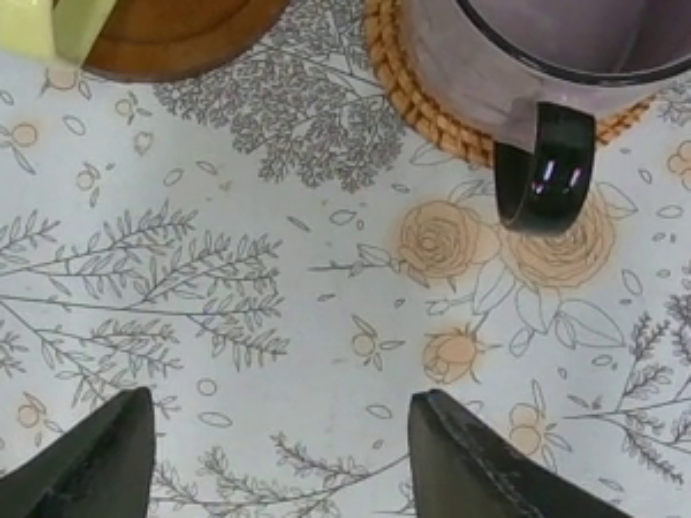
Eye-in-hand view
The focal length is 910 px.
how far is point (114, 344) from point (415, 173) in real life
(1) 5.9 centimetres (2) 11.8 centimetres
(2)
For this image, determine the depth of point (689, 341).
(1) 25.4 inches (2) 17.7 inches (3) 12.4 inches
(3)
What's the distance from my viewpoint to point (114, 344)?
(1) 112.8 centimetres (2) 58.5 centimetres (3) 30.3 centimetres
(3)
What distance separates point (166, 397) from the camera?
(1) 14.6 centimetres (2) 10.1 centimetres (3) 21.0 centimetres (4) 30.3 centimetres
(4)
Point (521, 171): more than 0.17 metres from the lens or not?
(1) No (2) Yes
(2)
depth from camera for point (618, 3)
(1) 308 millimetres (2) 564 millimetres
(1)
